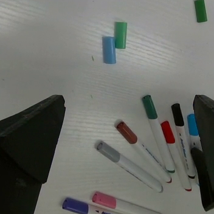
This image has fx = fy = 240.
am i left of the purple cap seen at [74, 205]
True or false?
False.
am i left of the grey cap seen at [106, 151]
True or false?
False.
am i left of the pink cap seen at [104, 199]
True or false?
False.
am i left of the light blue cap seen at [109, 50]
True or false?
False.
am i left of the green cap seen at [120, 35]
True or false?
False.
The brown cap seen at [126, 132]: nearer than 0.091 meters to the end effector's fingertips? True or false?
False.
